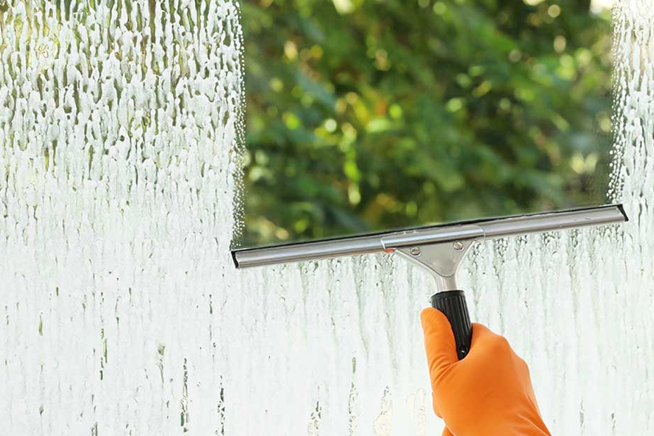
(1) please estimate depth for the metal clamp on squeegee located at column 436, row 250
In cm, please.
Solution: 80.6 cm
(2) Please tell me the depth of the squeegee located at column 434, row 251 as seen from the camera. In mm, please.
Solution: 806 mm
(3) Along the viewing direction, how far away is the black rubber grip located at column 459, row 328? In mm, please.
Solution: 801 mm
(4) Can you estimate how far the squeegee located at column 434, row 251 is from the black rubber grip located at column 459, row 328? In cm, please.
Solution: 7.1 cm
